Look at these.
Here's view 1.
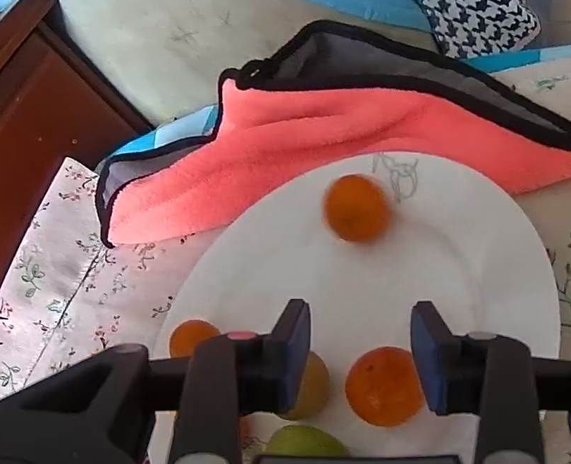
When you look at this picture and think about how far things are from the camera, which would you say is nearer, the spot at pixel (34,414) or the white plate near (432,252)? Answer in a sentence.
The spot at pixel (34,414) is closer to the camera.
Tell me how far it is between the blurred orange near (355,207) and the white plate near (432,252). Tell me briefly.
Close to 4.3 centimeters.
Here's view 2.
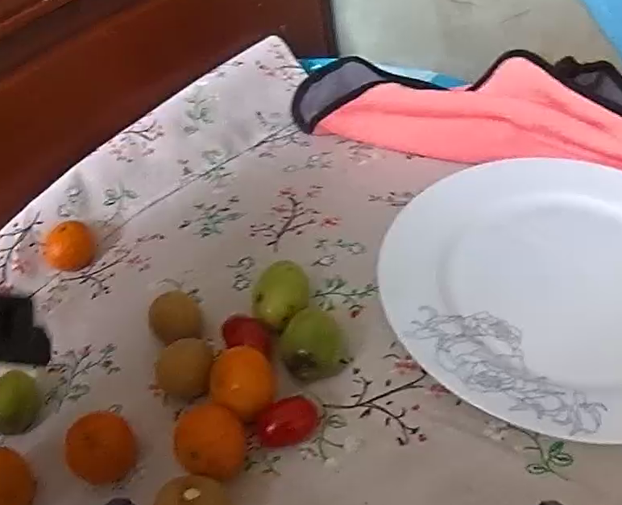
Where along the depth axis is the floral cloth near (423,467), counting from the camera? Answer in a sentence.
Its depth is about 23.2 centimeters.
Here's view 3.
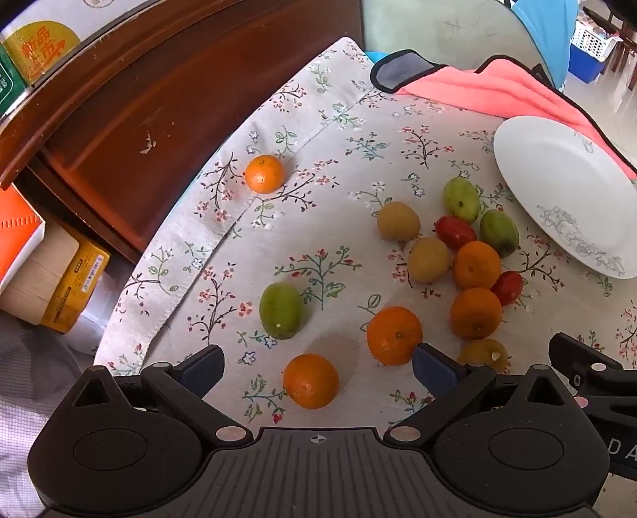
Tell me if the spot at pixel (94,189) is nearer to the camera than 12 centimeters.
No
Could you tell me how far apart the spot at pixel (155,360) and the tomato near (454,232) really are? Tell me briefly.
Roughly 23.7 centimeters in a straight line.
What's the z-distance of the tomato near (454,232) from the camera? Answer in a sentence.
It's 18.7 centimeters away.
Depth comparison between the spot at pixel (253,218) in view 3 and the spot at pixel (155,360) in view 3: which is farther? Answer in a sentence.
The spot at pixel (253,218) in view 3 sits farther back.
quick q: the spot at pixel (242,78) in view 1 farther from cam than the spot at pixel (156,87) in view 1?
No
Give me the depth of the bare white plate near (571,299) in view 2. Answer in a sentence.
It's roughly 28.6 centimeters from the lens.
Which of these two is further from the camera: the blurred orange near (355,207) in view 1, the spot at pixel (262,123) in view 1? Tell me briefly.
Farther: the spot at pixel (262,123) in view 1
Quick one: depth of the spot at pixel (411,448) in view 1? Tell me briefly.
About 18.0 centimeters.
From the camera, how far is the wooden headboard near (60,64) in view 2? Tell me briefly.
37.8 centimeters or so.
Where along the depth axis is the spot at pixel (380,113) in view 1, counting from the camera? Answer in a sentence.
I'd say 26.8 centimeters.
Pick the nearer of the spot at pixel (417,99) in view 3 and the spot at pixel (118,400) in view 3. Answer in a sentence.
The spot at pixel (118,400) in view 3 is closer.
